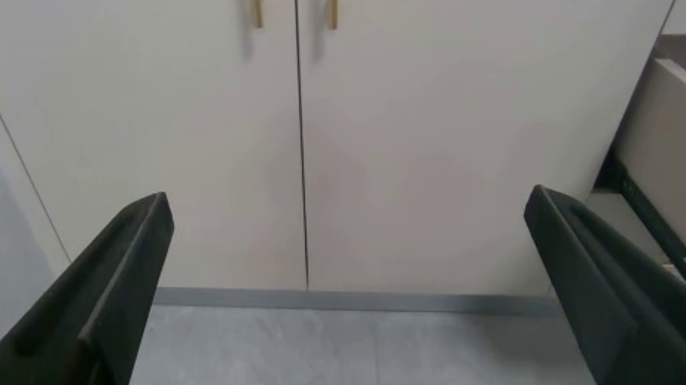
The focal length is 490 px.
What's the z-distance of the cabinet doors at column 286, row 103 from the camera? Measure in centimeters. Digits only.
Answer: 62
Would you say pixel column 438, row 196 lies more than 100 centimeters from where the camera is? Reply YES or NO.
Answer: NO
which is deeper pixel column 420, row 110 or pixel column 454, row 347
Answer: pixel column 454, row 347
